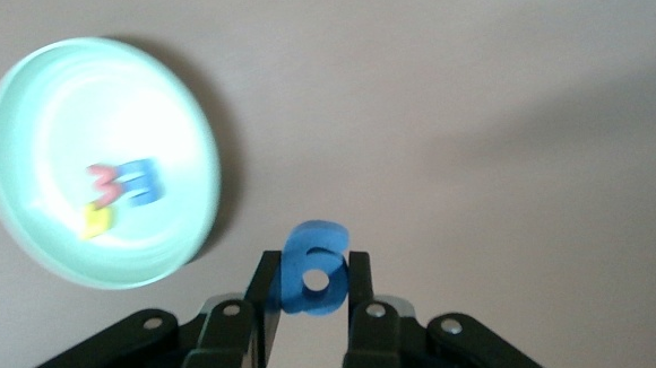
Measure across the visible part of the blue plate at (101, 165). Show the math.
True size ≈ 19.8 cm
Edge pixels: (43, 49), (158, 279)
Size in the image = √((158 - 43)² + (279 - 49)²) = 257 px
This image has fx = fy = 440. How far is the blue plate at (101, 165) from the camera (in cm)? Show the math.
Distance from the camera = focal length × true size / size in the image = 440 × 19.8 / 257 = 33.9 cm
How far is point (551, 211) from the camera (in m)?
0.310
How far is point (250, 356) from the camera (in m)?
0.106
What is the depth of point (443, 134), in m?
0.313
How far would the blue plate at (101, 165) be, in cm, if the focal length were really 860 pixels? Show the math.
Distance from the camera = focal length × true size / size in the image = 860 × 19.8 / 257 = 66.3 cm
